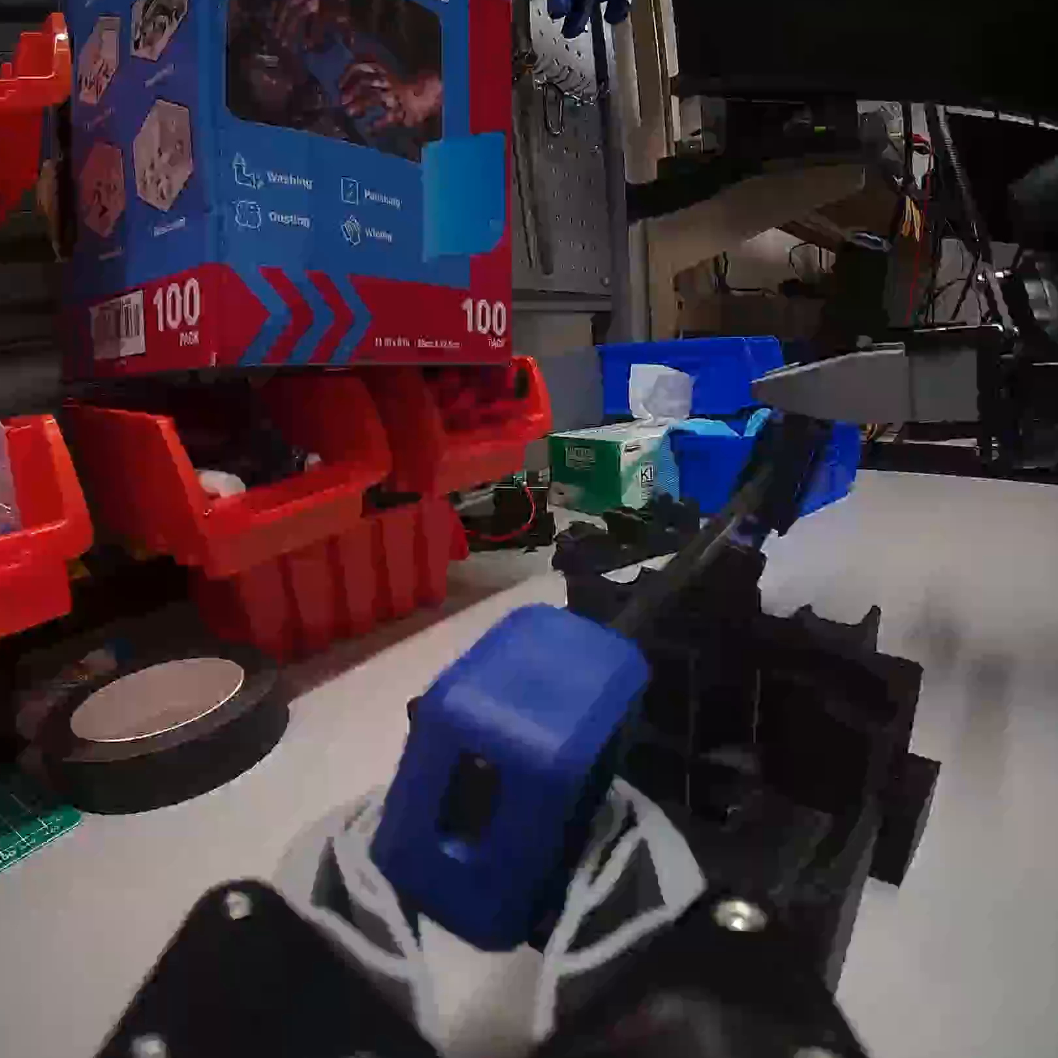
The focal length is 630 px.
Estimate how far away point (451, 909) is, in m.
0.085
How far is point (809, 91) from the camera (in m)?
0.493
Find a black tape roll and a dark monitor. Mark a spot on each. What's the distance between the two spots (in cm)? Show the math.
Black tape roll: at (151, 735), depth ~ 24.8 cm
Dark monitor: at (801, 24), depth ~ 45.9 cm
Difference in the image plane ~ 71.3 cm
Depth difference = 45.9 - 24.8 = 21.1 cm
Total distance = sqrt(difference in the image plane**2 + depth difference**2) = sqrt(71.3**2 + 21.1**2) = 74.4 cm
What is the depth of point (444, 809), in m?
0.084
